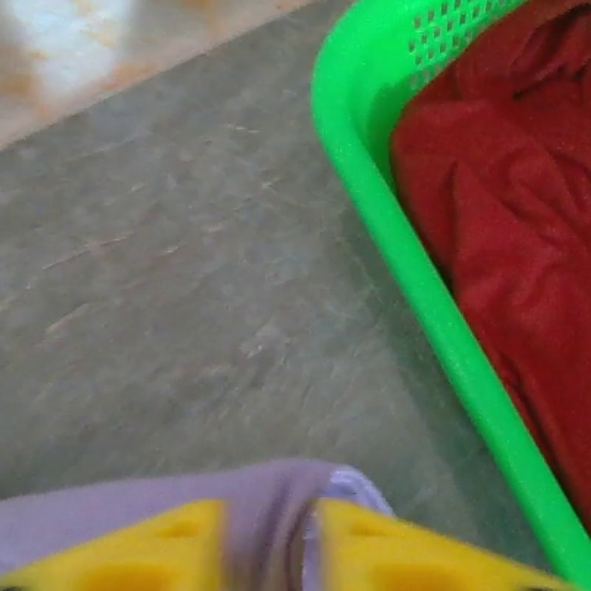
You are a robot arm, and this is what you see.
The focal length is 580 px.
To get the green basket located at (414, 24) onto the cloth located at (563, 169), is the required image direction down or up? down
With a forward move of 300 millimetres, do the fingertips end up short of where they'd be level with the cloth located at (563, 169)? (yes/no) no
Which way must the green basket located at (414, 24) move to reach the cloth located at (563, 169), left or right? right
